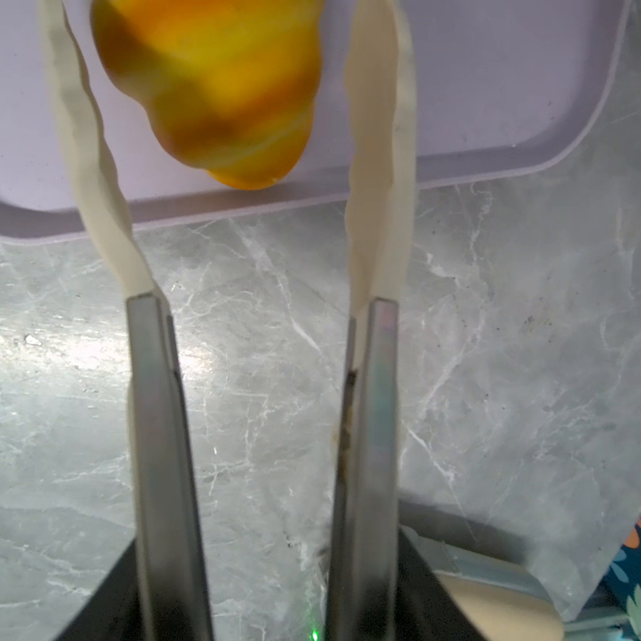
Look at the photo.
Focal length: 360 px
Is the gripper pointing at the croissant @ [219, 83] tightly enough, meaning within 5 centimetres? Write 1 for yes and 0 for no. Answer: 0
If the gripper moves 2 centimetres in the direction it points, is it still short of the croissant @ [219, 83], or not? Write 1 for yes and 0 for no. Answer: 1
